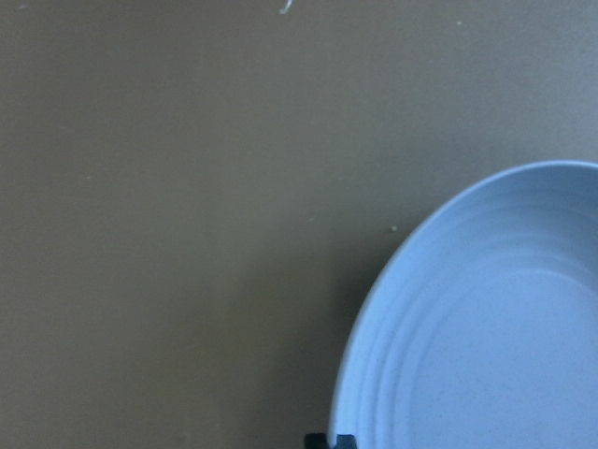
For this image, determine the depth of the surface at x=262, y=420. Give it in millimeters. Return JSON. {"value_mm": 181}
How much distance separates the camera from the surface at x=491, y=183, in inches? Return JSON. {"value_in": 7.0}
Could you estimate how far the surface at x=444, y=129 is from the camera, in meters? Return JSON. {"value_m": 0.199}
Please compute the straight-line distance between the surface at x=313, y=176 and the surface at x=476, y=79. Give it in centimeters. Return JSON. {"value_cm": 9.1}
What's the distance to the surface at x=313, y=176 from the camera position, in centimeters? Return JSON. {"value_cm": 18.9}
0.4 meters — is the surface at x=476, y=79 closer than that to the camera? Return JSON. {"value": true}
